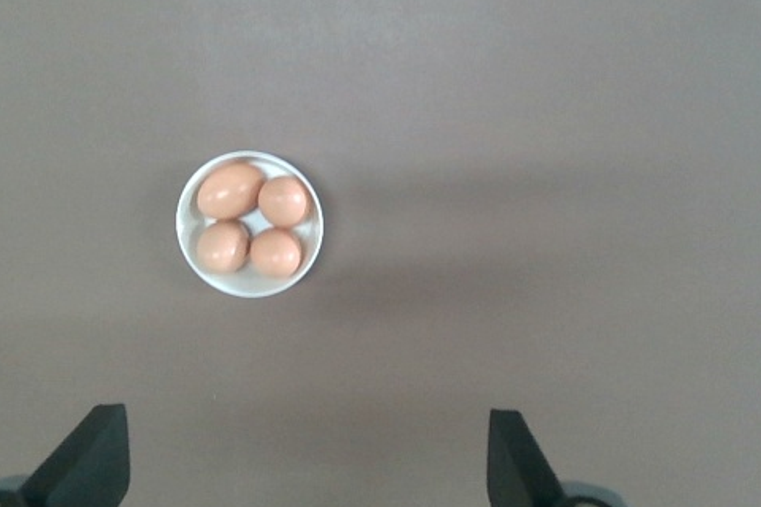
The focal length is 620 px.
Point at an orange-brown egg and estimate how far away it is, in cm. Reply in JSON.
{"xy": [221, 249], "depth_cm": 49.4}
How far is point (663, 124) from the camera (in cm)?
51.5
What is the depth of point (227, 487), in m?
0.583
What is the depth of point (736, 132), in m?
0.514
